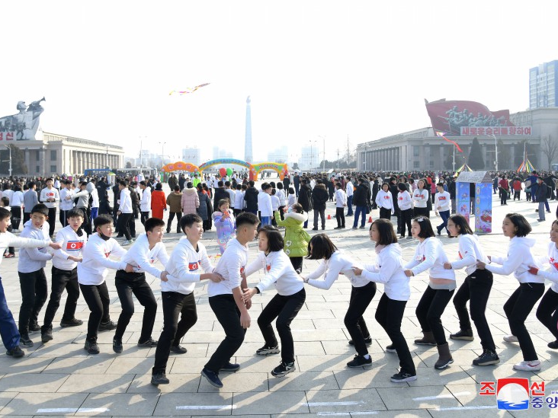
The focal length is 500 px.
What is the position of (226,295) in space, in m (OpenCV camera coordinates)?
(-0.46, 0.77, 4.43)

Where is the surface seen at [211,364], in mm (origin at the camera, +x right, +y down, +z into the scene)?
(-591, 1360, 4379)

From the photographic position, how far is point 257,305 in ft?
23.7

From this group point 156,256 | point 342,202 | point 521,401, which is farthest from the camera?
point 342,202

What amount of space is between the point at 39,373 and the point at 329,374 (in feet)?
9.17

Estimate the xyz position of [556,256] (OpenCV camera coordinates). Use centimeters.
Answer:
(261, 45, 489)

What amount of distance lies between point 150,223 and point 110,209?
10079 mm

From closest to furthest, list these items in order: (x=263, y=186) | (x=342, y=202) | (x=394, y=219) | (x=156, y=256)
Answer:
(x=156, y=256) → (x=263, y=186) → (x=342, y=202) → (x=394, y=219)

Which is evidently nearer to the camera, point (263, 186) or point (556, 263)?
point (556, 263)

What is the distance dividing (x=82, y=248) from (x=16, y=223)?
35.7 ft

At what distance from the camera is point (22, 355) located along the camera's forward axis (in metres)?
5.11

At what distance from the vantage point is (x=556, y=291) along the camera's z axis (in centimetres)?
492

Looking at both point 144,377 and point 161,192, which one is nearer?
point 144,377

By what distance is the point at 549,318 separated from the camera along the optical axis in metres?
4.92

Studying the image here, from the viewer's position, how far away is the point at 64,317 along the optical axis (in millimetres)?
6185

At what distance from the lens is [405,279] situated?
4742mm

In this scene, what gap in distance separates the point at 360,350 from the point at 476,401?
1109 millimetres

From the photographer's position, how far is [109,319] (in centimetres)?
617

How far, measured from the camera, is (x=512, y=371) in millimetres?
4855

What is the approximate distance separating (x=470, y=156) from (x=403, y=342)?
7983 centimetres

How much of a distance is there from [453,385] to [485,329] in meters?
0.72

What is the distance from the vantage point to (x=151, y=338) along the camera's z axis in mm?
5705
